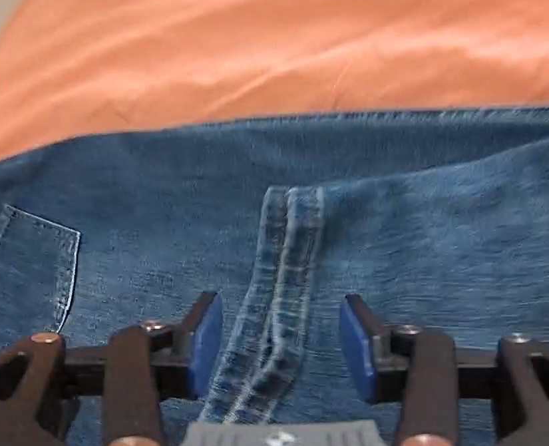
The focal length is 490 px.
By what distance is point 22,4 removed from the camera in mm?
750

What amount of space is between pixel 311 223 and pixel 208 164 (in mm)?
94

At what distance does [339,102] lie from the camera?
28.2 cm

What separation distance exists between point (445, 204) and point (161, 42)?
0.980 feet

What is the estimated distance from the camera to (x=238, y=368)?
9.49 inches

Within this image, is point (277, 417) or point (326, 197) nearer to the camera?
point (277, 417)

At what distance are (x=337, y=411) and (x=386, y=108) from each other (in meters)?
0.160

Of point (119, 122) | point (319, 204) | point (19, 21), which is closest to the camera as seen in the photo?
point (319, 204)

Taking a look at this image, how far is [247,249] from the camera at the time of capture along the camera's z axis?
276mm

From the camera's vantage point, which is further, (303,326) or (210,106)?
(210,106)

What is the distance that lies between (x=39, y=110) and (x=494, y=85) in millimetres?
440

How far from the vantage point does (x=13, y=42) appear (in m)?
0.660

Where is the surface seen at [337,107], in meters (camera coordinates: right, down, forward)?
(0.036, -0.066, 0.281)

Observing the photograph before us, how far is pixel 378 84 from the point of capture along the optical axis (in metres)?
0.275

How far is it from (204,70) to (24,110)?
0.268 metres

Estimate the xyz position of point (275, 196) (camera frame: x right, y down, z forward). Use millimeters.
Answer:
(1, -15, 278)

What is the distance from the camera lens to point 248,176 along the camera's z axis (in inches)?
11.67

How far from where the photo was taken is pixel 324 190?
26.0 centimetres

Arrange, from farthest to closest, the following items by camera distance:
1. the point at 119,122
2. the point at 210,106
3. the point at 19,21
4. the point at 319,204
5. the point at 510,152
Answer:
the point at 19,21 → the point at 119,122 → the point at 210,106 → the point at 319,204 → the point at 510,152

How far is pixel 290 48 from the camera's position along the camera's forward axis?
331mm

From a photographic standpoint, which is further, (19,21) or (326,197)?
(19,21)

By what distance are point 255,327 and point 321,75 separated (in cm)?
15.7

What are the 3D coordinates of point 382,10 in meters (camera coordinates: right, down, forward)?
(0.071, -0.139, 0.303)
